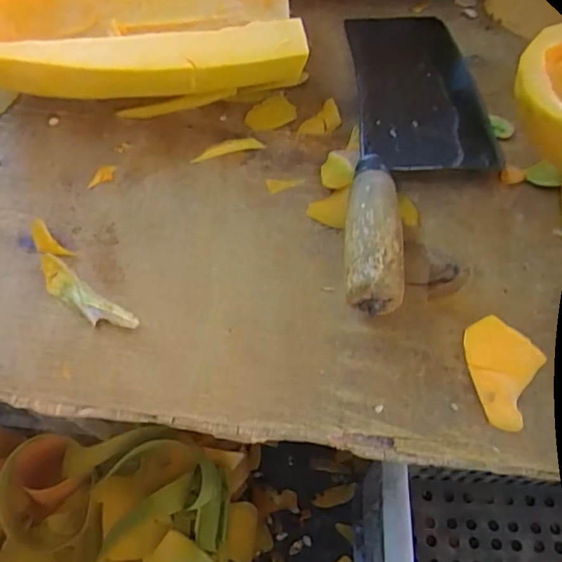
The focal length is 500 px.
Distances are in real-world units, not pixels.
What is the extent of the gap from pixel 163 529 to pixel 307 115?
0.356m

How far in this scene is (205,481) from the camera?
444 millimetres

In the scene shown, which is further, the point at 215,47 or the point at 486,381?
the point at 215,47

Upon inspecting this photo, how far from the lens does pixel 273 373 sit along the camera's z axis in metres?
0.250

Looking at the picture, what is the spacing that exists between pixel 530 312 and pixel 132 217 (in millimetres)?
229

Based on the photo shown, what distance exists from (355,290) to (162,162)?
16.0 centimetres

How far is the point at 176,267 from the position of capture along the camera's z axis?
0.284 metres

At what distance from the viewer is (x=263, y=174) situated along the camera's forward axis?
0.314 m

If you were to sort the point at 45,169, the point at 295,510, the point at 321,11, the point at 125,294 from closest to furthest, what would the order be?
the point at 125,294
the point at 45,169
the point at 321,11
the point at 295,510

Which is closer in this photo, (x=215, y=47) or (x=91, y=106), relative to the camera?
(x=215, y=47)

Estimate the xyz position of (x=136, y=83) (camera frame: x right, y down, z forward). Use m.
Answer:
(-0.084, -0.114, 0.290)

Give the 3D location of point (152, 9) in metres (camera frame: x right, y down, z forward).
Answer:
(-0.083, -0.176, 0.326)

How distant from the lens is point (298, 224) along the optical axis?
294mm

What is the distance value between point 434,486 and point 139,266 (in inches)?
16.06

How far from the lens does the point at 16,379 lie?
253 millimetres

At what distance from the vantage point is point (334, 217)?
294 mm

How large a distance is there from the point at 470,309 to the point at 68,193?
0.244 m

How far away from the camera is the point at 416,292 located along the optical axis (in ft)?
0.888

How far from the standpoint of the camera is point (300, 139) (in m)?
0.324

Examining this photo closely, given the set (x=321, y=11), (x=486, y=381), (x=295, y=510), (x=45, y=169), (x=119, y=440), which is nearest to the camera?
(x=486, y=381)

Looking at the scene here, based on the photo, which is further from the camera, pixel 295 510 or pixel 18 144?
pixel 295 510

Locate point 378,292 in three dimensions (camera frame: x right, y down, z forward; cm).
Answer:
(4.6, 0.6, 24.0)

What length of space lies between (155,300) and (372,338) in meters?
0.117
